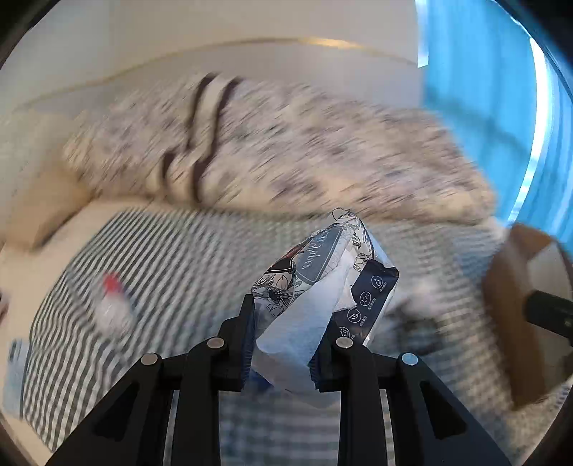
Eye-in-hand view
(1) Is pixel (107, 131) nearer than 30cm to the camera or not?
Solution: no
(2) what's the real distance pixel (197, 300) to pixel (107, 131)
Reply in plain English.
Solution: The 3D distance between pixel (197, 300) and pixel (107, 131) comes to 67.3cm.
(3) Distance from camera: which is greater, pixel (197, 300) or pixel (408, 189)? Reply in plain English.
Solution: Measured from the camera, the farther of pixel (197, 300) and pixel (408, 189) is pixel (408, 189).
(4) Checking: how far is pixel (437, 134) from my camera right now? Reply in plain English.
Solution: The camera is separated from pixel (437, 134) by 51.3cm.
